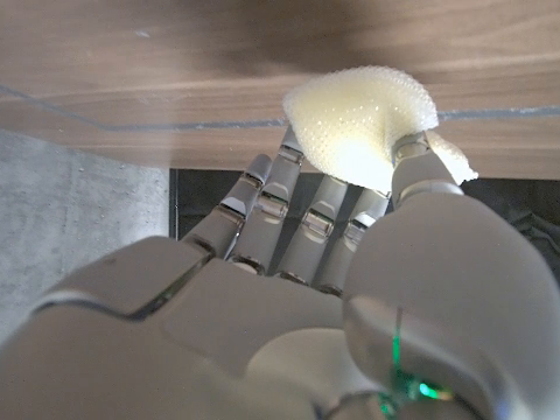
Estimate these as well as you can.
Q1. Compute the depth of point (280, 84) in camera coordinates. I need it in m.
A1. 0.216 metres from the camera.

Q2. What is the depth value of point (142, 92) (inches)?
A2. Depth: 10.5 inches.

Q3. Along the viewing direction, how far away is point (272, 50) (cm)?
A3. 17.6 centimetres from the camera.

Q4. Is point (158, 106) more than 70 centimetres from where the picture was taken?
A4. no

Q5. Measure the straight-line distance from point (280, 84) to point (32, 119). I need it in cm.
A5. roughly 37.8 centimetres

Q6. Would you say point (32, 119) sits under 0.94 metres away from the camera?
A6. yes

